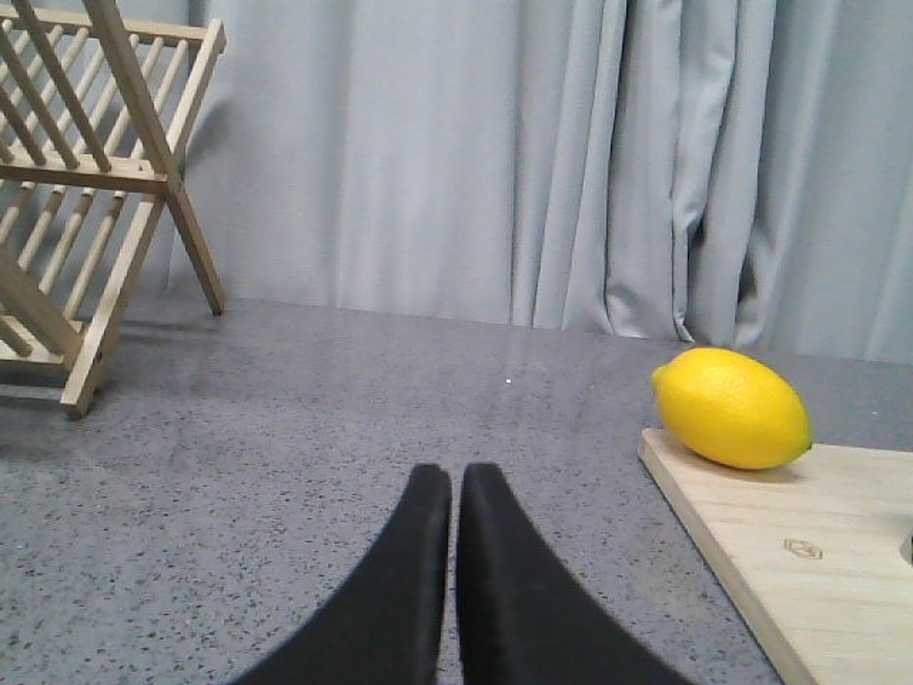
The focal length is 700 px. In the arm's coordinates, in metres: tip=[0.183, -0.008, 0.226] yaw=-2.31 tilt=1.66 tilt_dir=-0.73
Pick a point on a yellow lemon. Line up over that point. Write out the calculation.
Yellow lemon: at (723, 403)
Going straight down, the gripper lands: below the image
Error right in the image ~ 0.159 m
Error up in the image ~ 0.257 m
Image right, in the arm's axes = (cos(yaw), sin(yaw)) = (cos(-2.31), sin(-2.31)) = (-0.674, -0.739)
Image up, in the arm's axes = (-sin(yaw), cos(yaw)) = (0.739, -0.674)
Move = error right * image right + error up * image up = 0.159 * (-0.674, -0.739) + 0.257 * (0.739, -0.674) = (0.083, -0.291) m
New position = tip + move = (0.183, -0.008) + (0.083, -0.291) = (0.266, -0.299) m
Distance to move = sqrt(0.083**2 + (-0.291)**2) = 0.303 m
Lined up to begin with (within 0.02 m)? 0.303 >= 0.02, so no
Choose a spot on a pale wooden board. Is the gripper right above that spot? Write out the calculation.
Pale wooden board: at (829, 617)
Going straight down, the gripper lands: below the image
Error right in the image ~ 0.161 m
Error up in the image ~ 0.135 m
Image right, in the arm's axes = (cos(yaw), sin(yaw)) = (cos(-2.31), sin(-2.31)) = (-0.674, -0.739)
Image up, in the arm's axes = (-sin(yaw), cos(yaw)) = (0.739, -0.674)
Move = error right * image right + error up * image up = 0.161 * (-0.674, -0.739) + 0.135 * (0.739, -0.674) = (-0.009, -0.210) m
New position = tip + move = (0.183, -0.008) + (-0.009, -0.210) = (0.174, -0.218) m
Distance to move = sqrt((-0.009)**2 + (-0.210)**2) = 0.210 m
Lined up (within 0.02 m)? 0.210 >= 0.02, so no
